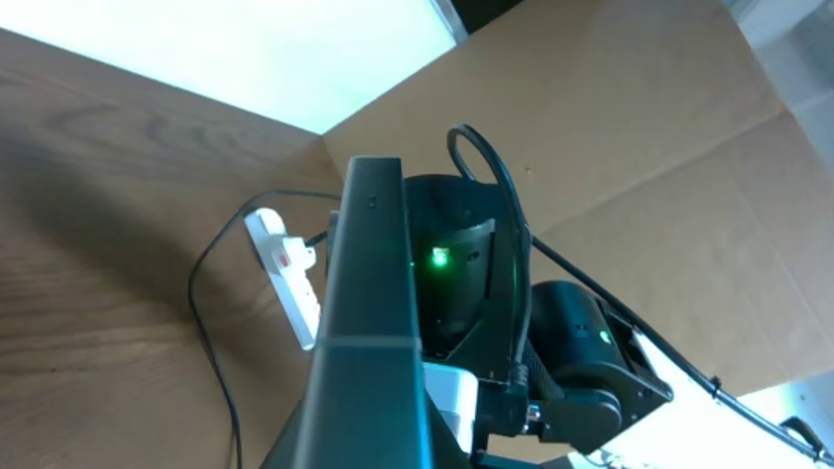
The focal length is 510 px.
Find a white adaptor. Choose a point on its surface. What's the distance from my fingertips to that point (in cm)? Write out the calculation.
Where the fingertips would meet: at (374, 412), depth ≈ 9.5 cm
White adaptor: at (287, 256), depth ≈ 68.8 cm
Forward = object depth − fingertip depth = 68.8 − 9.5 = 59.3 cm
Right of the fingertips ≈ -12.3 cm
Down from the fingertips ≈ -0.1 cm
Straight-line distance = √(forward² + right² + down²) = √(59.3² + (-12.3)² + (-0.1)²) = 60.6 cm
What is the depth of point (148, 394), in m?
0.449
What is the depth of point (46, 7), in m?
0.499
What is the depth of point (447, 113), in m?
1.036
